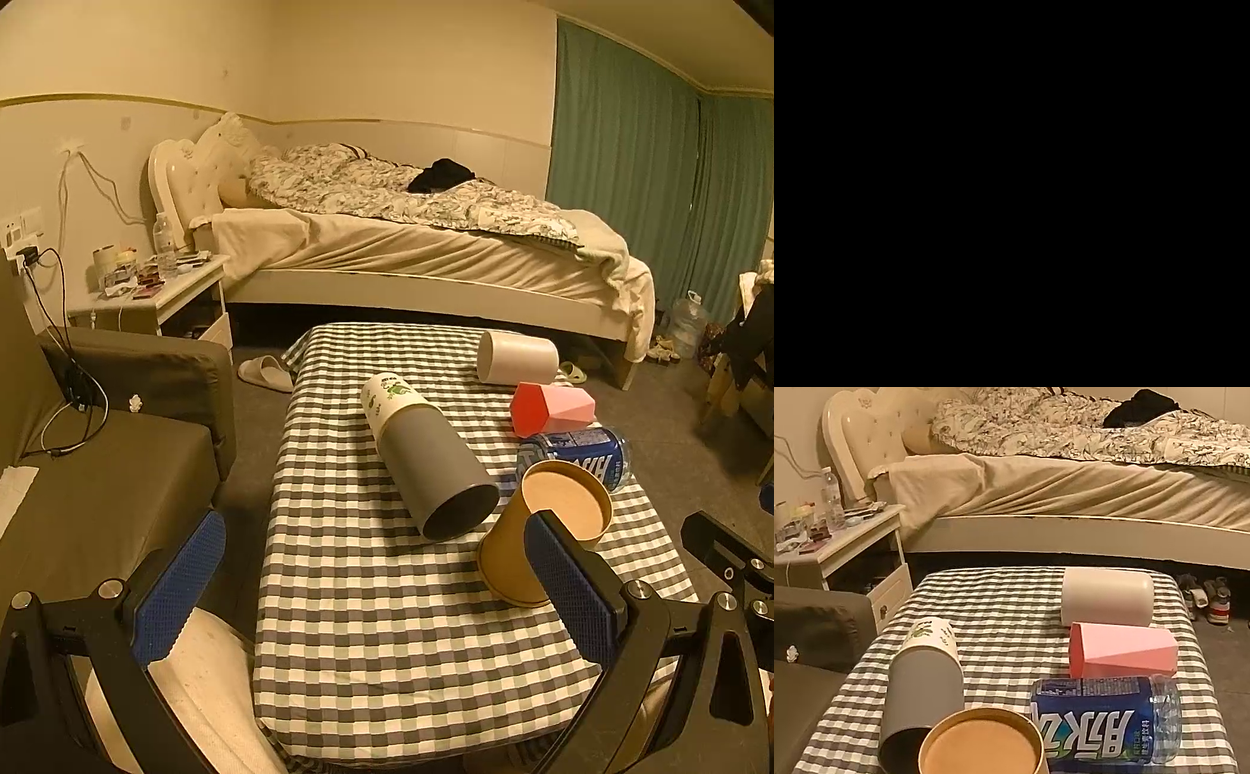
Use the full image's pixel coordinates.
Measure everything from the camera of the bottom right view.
The surface at 1013,442 and the grey cup at 923,714: which is further from the camera?
surface at 1013,442
I need the actual distance from the surface at 856,528 to the surface at 1248,573, not the on-screen one. Measure in cm.
151
Please determine whether the surface at 849,620 is closer to the camera than the surface at 888,567. Reply YES or NO.
YES
What is the depth value of the surface at 1248,573 in cm?
146
